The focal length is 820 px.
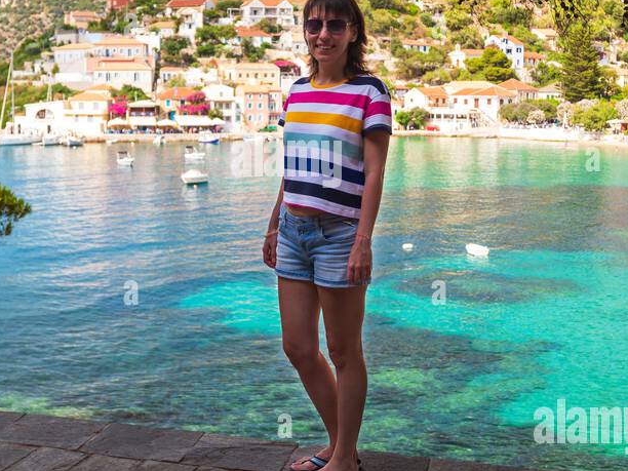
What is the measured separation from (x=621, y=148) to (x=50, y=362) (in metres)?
60.7

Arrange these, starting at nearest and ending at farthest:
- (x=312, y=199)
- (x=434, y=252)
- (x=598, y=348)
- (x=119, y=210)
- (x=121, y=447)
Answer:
(x=312, y=199), (x=121, y=447), (x=598, y=348), (x=434, y=252), (x=119, y=210)

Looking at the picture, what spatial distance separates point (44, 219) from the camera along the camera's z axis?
136 feet

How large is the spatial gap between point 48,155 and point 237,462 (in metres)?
73.5

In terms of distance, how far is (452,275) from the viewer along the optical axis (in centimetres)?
2914

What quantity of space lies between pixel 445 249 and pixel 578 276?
5.93 metres

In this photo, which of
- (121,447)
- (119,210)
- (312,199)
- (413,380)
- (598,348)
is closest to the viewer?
(312,199)

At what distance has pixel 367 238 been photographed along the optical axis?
270cm

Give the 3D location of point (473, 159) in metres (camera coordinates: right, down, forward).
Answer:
(12.57, -6.03, 65.05)

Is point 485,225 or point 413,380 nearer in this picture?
point 413,380

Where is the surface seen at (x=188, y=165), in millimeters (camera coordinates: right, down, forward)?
(-9437, -5242, 60946)

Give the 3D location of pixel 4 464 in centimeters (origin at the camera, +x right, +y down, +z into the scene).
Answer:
(-125, 93, 331)

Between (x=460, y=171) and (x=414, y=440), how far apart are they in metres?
44.8

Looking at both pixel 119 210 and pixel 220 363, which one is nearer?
pixel 220 363

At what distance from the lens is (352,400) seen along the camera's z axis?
3.02 meters

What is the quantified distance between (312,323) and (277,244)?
0.32 metres

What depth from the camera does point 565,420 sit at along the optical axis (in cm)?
1585

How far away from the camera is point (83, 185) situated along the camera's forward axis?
5300cm

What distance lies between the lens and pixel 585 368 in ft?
64.7

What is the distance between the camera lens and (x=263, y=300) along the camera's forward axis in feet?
87.8

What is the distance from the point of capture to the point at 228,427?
15.3 metres

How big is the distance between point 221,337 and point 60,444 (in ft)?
61.8

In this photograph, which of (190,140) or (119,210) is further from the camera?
(190,140)
